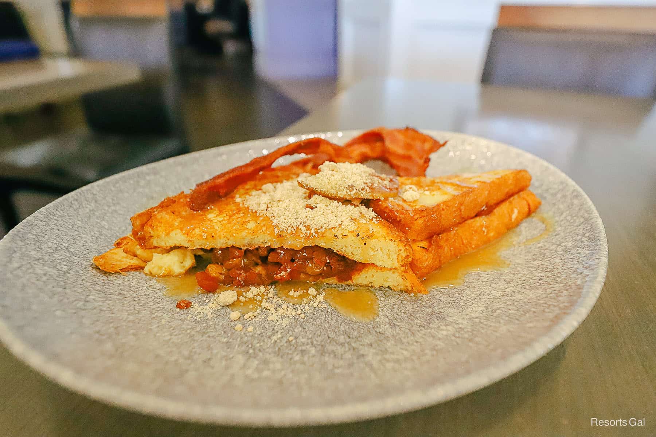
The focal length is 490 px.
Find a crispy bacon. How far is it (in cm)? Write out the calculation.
Pixel: (321, 150)
Endpoints: (191, 192), (445, 143)
Size in the image = sqrt((445 - 191)**2 + (192 - 143)**2) = 259 px
Physical size ~ 12.3 cm
Distance = focal length * physical size / size in the image = 490 * 12.3 / 259 = 23.3 cm
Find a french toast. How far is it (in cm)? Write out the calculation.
Pixel: (327, 219)
Endpoints: (94, 259), (533, 196)
Size in the image = sqrt((533 - 94)**2 + (259 - 196)**2) = 443 px
Physical size ~ 16.9 cm
Distance = focal length * physical size / size in the image = 490 * 16.9 / 443 = 18.7 cm
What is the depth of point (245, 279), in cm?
18.0
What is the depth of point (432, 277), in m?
0.183
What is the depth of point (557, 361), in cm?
14.5
